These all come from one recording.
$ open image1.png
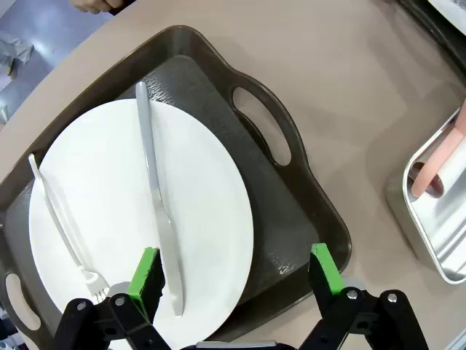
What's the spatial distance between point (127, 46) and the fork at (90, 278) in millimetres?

I'd say 269 mm.

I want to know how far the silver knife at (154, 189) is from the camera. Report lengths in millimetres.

Looks like 231 mm.

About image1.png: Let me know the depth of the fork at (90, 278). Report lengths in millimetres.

I'd say 236 mm.

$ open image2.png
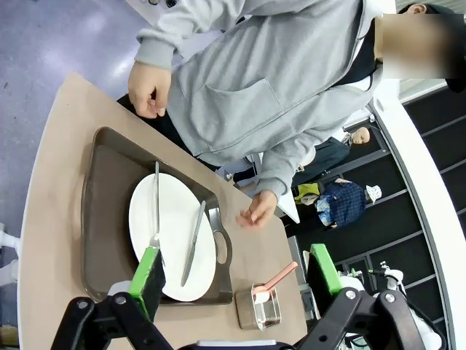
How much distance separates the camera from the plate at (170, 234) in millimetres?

Estimated at 497 mm.

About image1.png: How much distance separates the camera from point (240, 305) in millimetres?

It's roughly 226 mm from the lens.

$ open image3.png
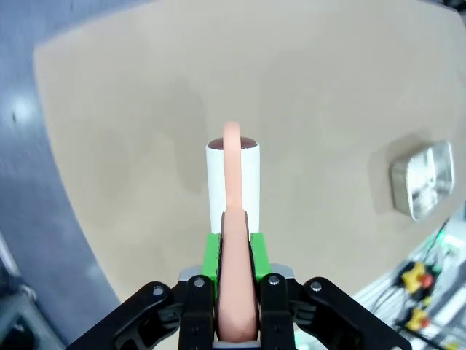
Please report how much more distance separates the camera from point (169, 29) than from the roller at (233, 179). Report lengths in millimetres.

Roughly 160 mm farther from the camera.

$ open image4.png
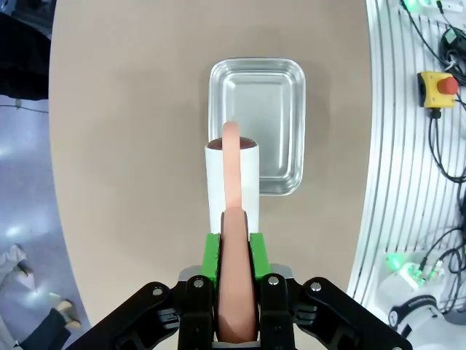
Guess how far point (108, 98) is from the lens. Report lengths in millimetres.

The camera is 415 mm from point (108, 98).

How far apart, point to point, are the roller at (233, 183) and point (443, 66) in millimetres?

approx 646 mm

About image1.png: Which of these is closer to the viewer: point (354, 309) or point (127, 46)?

I'd say point (354, 309).

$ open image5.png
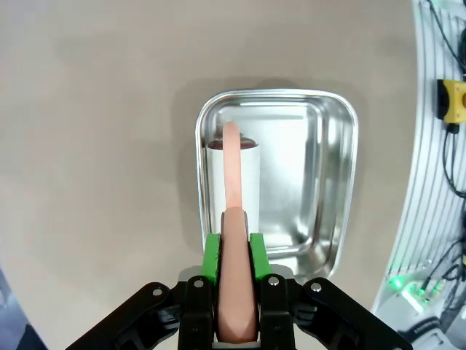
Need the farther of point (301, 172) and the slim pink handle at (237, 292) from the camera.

Point (301, 172) is farther.

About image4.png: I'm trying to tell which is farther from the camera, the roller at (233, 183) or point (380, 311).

Point (380, 311) is the more distant one.

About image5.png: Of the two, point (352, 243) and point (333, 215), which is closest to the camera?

Looks like point (333, 215).

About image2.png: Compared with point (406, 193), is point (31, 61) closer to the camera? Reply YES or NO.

YES.

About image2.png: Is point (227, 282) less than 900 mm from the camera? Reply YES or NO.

YES.

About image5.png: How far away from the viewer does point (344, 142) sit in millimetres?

208 mm or so.

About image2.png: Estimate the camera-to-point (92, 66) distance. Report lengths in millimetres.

Around 1557 mm.

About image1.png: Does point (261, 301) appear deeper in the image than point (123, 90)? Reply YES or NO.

NO.

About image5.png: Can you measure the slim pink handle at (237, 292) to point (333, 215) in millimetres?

I'd say 164 mm.

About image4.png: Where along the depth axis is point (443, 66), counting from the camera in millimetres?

Estimated at 448 mm.

